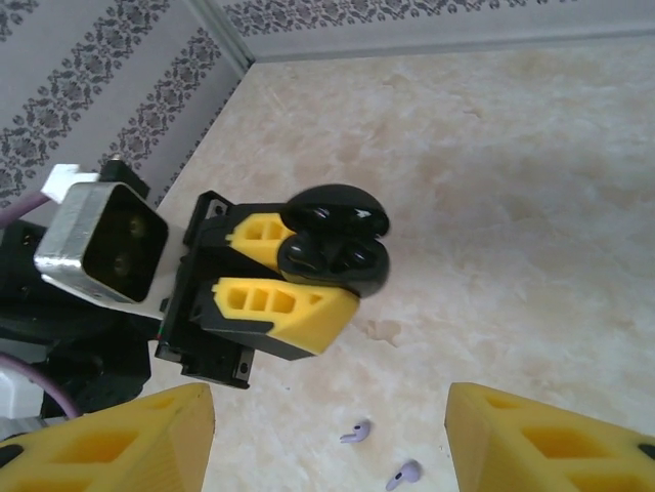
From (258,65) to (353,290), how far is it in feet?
2.601

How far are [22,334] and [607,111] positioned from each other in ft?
1.859

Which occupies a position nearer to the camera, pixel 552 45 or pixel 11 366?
pixel 11 366

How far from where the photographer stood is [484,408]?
0.249 ft

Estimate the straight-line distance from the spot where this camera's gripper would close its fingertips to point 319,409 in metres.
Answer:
0.362

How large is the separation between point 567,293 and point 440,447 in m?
0.186

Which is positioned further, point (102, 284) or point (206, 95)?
point (206, 95)

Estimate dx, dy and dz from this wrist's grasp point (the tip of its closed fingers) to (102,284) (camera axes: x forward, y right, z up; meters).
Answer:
(0.063, -0.088, 0.022)

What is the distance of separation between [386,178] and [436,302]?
0.628ft

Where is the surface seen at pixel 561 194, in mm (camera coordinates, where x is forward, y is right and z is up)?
(423, 248, 59)

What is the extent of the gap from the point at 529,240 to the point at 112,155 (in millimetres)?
704

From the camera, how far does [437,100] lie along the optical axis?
565 millimetres

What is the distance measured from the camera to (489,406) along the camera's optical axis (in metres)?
0.077

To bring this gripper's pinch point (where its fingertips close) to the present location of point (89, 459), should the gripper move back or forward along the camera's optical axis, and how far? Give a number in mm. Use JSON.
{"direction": "back", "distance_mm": 22}

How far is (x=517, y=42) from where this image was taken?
562mm

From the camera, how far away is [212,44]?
0.839m

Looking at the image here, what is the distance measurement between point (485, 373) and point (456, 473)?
1.042ft

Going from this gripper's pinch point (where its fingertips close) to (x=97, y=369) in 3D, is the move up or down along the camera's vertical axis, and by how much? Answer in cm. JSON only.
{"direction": "down", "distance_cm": 4.2}

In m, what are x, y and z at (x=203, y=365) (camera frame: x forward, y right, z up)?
(0.201, -0.063, -0.058)

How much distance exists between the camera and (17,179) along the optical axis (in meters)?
0.629

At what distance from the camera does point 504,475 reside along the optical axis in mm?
65

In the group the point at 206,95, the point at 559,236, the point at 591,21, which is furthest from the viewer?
the point at 206,95

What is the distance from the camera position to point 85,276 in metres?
0.150

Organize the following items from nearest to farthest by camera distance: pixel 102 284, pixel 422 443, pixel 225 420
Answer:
pixel 102 284 → pixel 422 443 → pixel 225 420

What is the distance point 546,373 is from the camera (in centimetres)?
35.3

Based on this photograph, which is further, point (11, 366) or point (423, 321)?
point (423, 321)

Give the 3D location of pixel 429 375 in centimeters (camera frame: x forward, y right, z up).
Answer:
(39.6, 10.0, -12.3)
